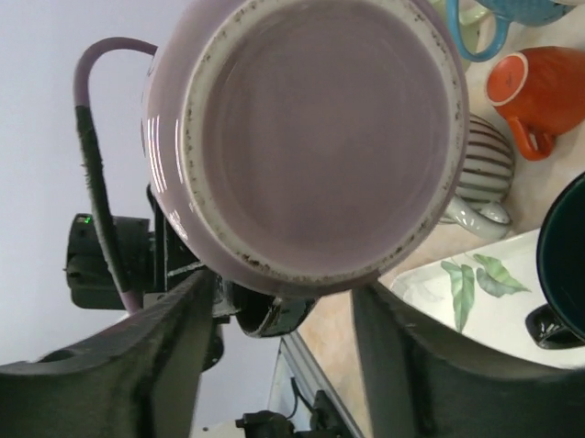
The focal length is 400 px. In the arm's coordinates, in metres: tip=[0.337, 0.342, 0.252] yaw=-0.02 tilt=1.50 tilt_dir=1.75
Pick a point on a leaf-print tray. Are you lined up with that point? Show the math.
Leaf-print tray: at (475, 289)
Going straight down, the gripper lands at: (551, 312)
Offset right in the picture ≈ -0.125 m
Offset up in the picture ≈ 0.062 m
Picture right, in the arm's axes = (cos(yaw), sin(yaw)) = (cos(-0.02), sin(-0.02)) = (1.000, -0.020)
Picture up, in the arm's axes = (-sin(yaw), cos(yaw)) = (0.020, 1.000)
Move = offset right * picture right + offset up * picture up = -0.125 * (1.000, -0.020) + 0.062 * (0.020, 1.000) = (-0.124, 0.065) m
Target = tip + move = (0.337, 0.342) + (-0.124, 0.065) = (0.213, 0.407) m
Length of the move = sqrt((-0.124)^2 + 0.065^2) = 0.140 m
Lined up (within 0.02 m)? 0.140 >= 0.02, so no
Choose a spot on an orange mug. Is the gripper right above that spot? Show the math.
Orange mug: at (545, 80)
Going straight down, the gripper lands at: (551, 312)
Offset right in the picture ≈ 0.017 m
Offset up in the picture ≈ 0.160 m
Picture right, in the arm's axes = (cos(yaw), sin(yaw)) = (cos(-0.02), sin(-0.02)) = (1.000, -0.020)
Picture up, in the arm's axes = (-sin(yaw), cos(yaw)) = (0.020, 1.000)
Move = offset right * picture right + offset up * picture up = 0.017 * (1.000, -0.020) + 0.160 * (0.020, 1.000) = (0.020, 0.160) m
Target = tip + move = (0.337, 0.342) + (0.020, 0.160) = (0.357, 0.502) m
Length of the move = sqrt(0.020^2 + 0.160^2) = 0.161 m
Lined up (within 0.02 m)? 0.161 >= 0.02, so no
